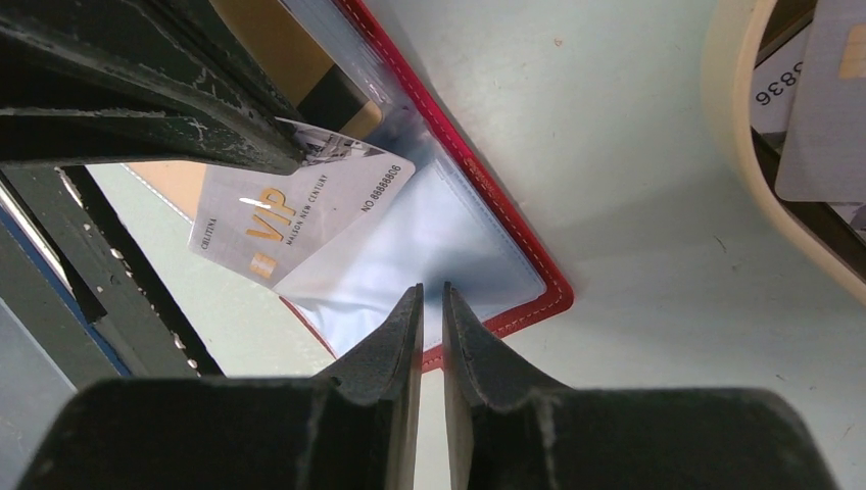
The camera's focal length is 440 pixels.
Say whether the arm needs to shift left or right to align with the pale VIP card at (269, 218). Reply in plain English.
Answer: The side of the gripper that the pale VIP card at (269, 218) is on is the left.
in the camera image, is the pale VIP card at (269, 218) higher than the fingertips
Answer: Yes.
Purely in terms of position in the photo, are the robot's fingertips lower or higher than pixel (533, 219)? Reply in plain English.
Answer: The robot's fingertips are lower in the photo.
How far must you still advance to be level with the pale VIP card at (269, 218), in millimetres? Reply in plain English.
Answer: In the pointing direction, the distance still to close between the jaws and the pale VIP card at (269, 218) is 18 millimetres.
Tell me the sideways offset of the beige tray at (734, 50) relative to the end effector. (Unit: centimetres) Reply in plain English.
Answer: The horizontal offset in the image from the tool tip to the beige tray at (734, 50) is 4.9 centimetres to the right.
